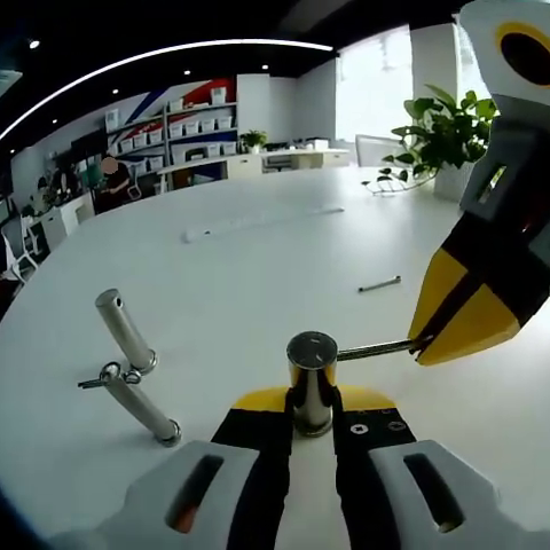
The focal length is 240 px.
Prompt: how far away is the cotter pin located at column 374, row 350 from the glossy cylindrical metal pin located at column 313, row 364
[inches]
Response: approximately 1.1 inches

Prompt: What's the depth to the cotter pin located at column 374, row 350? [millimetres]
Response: approximately 96 millimetres

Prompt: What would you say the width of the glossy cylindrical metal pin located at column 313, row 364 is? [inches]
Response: approximately 0.7 inches

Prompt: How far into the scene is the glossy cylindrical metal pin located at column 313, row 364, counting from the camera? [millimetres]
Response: approximately 86 millimetres

